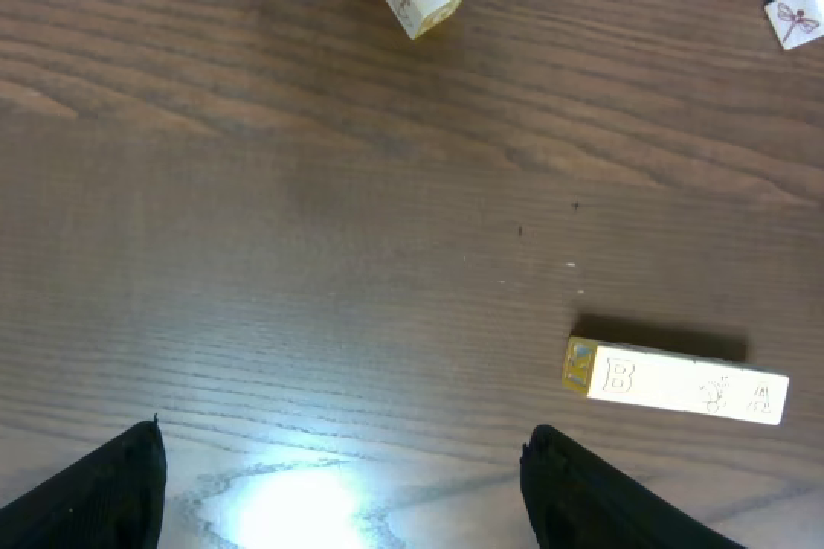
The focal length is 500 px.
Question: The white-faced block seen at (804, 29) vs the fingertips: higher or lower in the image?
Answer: Higher

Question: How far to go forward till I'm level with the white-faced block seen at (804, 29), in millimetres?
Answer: 250 millimetres

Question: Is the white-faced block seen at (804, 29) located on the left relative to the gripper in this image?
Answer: Nope

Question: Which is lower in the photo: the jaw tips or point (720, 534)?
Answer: Point (720, 534)

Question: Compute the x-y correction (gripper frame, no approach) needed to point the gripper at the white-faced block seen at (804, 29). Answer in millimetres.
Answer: 267 millimetres right / 75 millimetres up

